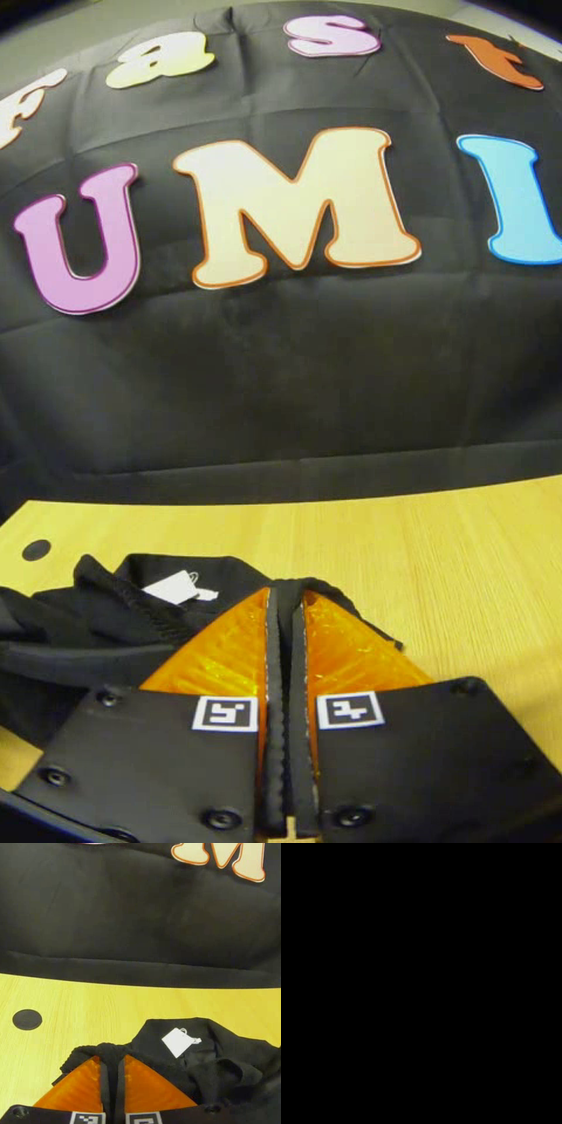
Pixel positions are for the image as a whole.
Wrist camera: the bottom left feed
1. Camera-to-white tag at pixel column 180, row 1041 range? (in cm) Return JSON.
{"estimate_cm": 34.3}
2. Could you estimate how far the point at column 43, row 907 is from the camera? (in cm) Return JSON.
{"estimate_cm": 47.6}
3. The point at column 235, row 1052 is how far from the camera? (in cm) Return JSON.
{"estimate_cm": 32.5}
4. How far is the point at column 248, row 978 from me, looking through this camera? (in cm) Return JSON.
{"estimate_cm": 79.6}
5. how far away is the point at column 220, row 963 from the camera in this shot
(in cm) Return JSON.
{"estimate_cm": 72.8}
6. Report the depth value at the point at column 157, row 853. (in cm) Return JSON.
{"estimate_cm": 44.1}
